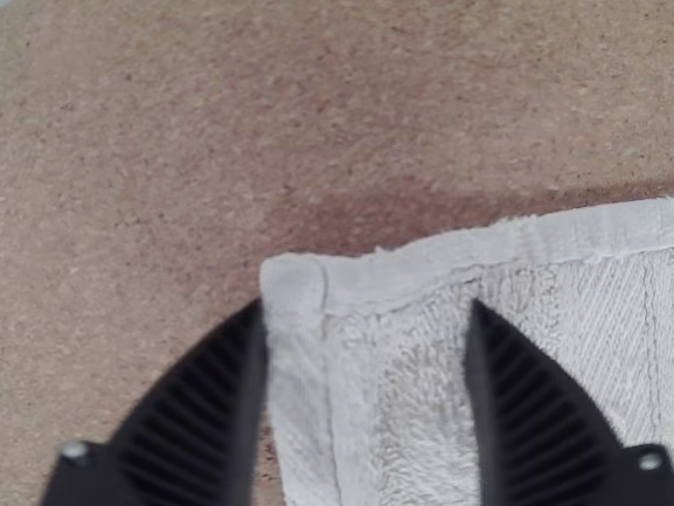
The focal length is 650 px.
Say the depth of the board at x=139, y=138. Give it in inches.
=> Close to 4.8 inches.
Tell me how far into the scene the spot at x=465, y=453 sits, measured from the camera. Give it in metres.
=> 0.124 metres from the camera.
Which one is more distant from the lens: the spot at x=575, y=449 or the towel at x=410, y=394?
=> The towel at x=410, y=394 is more distant.
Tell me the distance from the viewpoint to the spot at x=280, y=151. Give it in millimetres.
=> 122 millimetres.
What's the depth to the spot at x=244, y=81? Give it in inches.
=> The depth is 4.8 inches.
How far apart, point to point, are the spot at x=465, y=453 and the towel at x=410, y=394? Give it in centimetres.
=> Looks like 1.8 centimetres.
